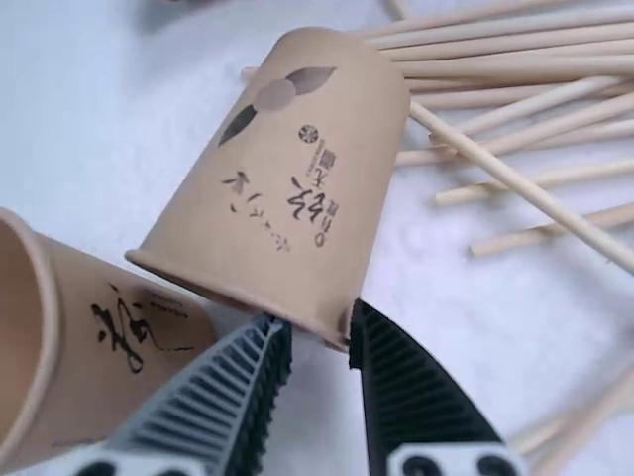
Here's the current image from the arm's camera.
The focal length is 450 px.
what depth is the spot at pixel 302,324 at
11.4 cm
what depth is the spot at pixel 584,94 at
14.5 cm
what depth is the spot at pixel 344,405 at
15.3 cm
